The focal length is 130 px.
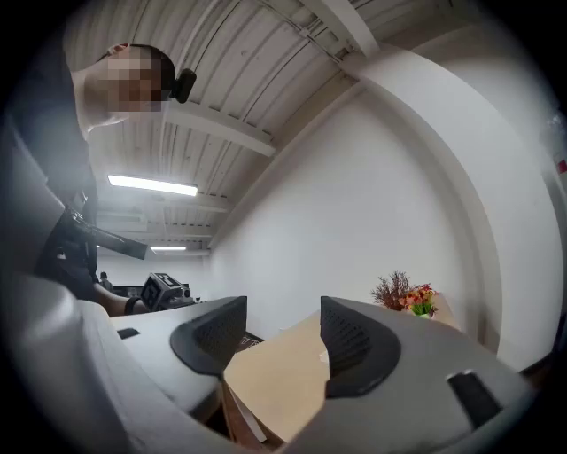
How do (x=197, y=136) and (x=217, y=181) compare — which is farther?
(x=217, y=181)

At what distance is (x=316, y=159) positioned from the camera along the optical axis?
1.37 m

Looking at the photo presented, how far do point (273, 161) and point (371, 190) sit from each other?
4.341 ft

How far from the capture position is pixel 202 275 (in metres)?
4.40

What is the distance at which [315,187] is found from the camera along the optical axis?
1.36 metres

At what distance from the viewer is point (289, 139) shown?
152.0cm

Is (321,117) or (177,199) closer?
(321,117)

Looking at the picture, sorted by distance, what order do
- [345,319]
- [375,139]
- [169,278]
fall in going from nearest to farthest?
[345,319], [169,278], [375,139]

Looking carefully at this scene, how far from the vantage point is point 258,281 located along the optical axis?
1983 mm

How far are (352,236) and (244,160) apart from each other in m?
1.98

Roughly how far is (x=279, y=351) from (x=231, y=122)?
214.5cm

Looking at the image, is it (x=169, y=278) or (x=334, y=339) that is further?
(x=169, y=278)

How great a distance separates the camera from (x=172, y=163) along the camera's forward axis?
1604 millimetres

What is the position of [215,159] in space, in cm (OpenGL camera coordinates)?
(-108.7, 109.4, -184.9)

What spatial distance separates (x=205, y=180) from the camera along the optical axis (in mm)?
2172

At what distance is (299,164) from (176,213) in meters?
3.14

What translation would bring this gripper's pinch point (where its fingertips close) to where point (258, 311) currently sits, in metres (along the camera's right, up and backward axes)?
(-0.413, -1.307, -1.834)

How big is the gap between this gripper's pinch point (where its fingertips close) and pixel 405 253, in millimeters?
1079

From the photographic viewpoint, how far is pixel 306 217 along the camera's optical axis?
1421 mm

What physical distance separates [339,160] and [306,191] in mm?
468

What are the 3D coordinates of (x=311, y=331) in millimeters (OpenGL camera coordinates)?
(181, -685, -747)

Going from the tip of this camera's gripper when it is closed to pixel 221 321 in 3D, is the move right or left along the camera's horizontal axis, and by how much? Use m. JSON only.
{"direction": "left", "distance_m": 0.029}

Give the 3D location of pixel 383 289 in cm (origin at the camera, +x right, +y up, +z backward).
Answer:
(49.7, -30.9, -54.4)

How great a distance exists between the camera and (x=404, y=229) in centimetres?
76.4

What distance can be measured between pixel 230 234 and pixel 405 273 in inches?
116.84

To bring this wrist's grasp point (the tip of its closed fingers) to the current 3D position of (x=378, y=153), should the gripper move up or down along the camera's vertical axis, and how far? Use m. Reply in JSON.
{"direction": "up", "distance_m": 0.685}

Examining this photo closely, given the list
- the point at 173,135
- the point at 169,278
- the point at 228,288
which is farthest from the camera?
the point at 228,288
